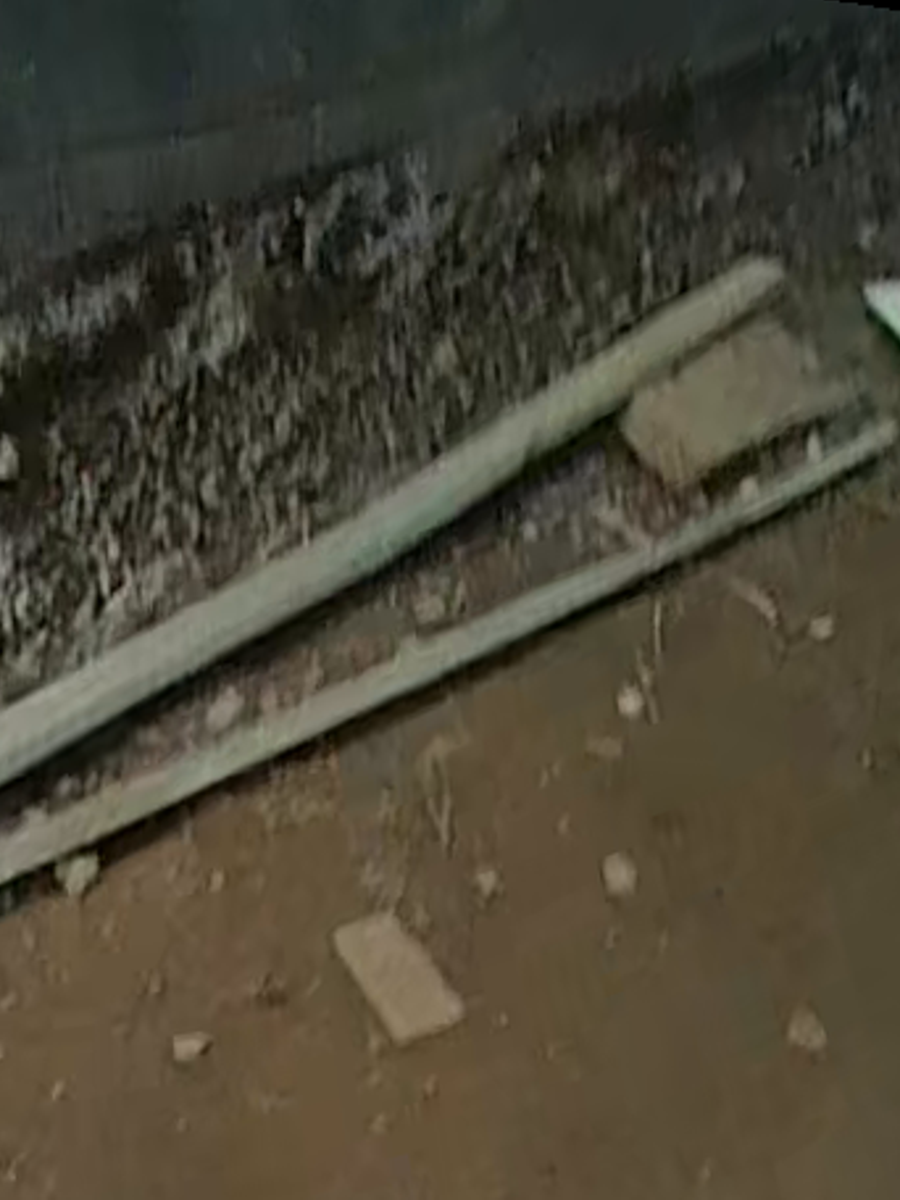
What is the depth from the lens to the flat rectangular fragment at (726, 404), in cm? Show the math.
Edge pixels: (637, 459), (816, 354)
Actual span parallel to the image plane ≈ 15.5 cm
Span in pixels = √((816 − 637)² + (459 − 354)²) = 208 px
Focal length ≈ 1580 px
Depth = focal length × actual span / span in pixels = 1580 × 15.5 / 208 = 117.7 cm
